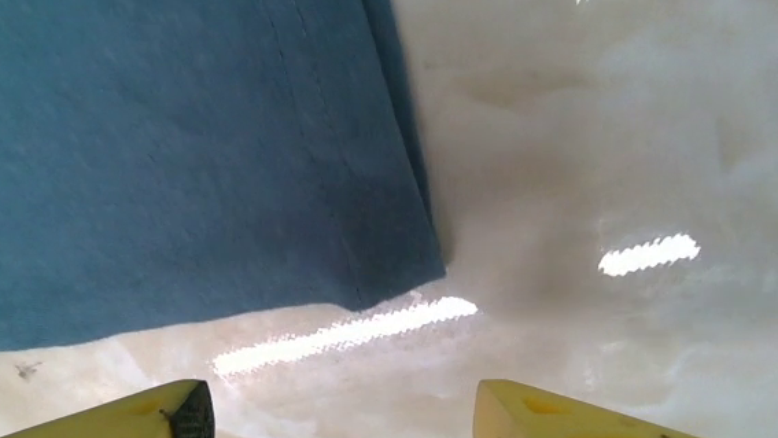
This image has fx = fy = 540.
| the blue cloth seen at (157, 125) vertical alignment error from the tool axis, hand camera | Up 37 millimetres |
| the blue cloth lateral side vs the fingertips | Left |
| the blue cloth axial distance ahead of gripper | 42 millimetres |
